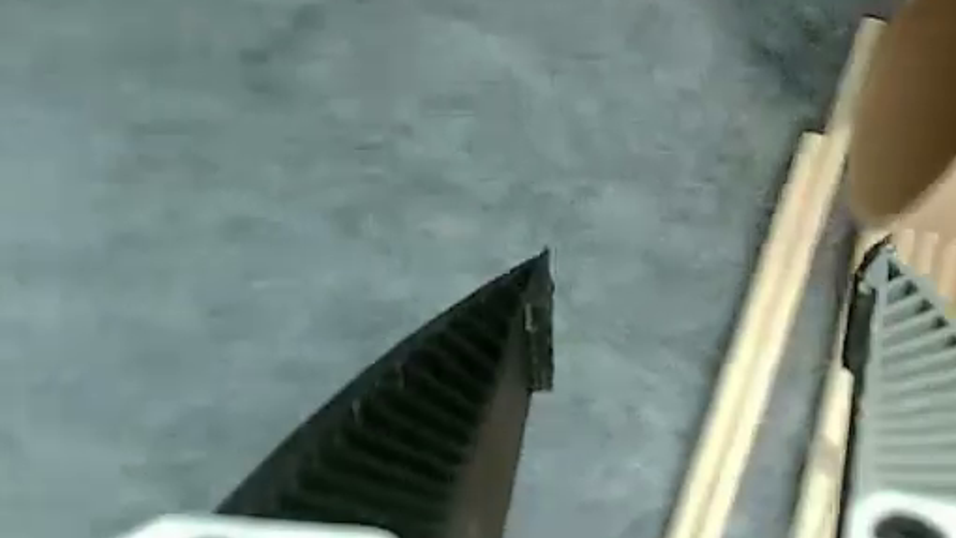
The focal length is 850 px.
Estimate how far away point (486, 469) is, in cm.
10.0
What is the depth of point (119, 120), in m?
0.192
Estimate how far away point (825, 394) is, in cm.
19.8
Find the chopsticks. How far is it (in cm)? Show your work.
Location: (750, 360)
Opposite edges: (742, 304), (794, 321)
Size in the image = sqrt((794 - 742)^2 + (321 - 304)^2) = 55 px
Real size ≈ 1.2 cm
Distance from the camera = focal length * real size / size in the image = 850 * 1.2 / 55 = 18.5 cm
